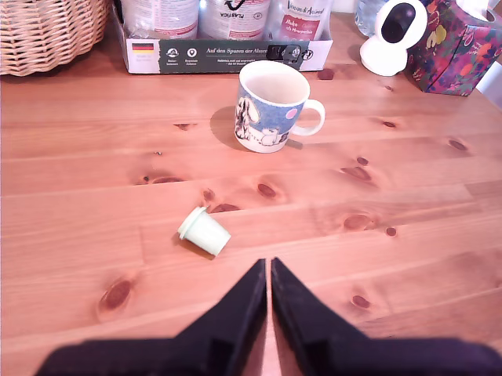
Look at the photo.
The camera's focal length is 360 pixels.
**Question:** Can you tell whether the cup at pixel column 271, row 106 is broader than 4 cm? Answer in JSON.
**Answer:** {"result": true}

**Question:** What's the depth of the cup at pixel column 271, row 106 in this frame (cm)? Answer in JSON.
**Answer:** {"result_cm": 38.1}

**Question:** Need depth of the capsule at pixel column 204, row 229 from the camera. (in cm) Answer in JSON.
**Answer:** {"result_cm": 33.0}

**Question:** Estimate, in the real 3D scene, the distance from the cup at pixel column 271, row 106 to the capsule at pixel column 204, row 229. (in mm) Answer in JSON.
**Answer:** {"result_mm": 152}

